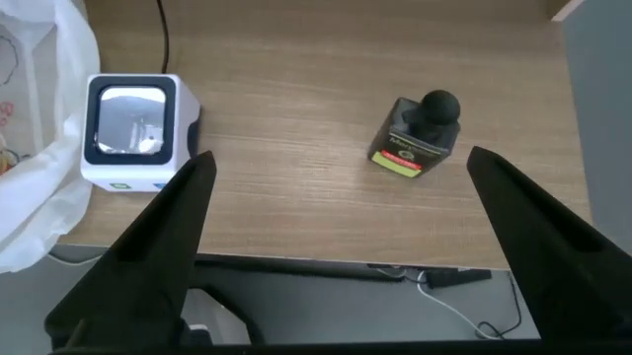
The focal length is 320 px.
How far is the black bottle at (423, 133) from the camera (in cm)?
27.9
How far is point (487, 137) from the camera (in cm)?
40.1
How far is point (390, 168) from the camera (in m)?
0.371
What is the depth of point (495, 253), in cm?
36.4
